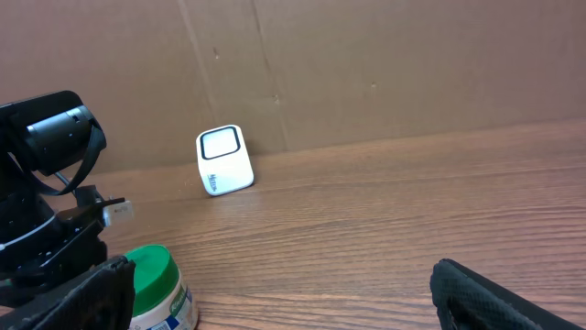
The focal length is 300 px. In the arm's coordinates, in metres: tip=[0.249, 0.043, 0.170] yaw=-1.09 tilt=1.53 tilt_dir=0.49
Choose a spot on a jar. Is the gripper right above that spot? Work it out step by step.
Jar: pixel (163, 308)
Where the gripper would land: below the image
Gap right in the image ≈ -0.137 m
Gap up in the image ≈ 0.100 m
Image right, in the arm's axes = (cos(yaw), sin(yaw)) = (cos(-1.09), sin(-1.09)) = (0.462, -0.887)
Image up, in the arm's axes = (-sin(yaw), cos(yaw)) = (0.887, 0.462)
Move = gap right × image right + gap up × image up = -0.137 × (0.462, -0.887) + 0.100 × (0.887, 0.462) = (0.025, 0.168) m
Goal = tip + move = (0.249, 0.043) + (0.025, 0.168) = (0.274, 0.211) m
Distance to move = √(0.025² + 0.168²) = 0.170 m
Lined up (within 0.02 m)? 0.170 ≥ 0.02, so no
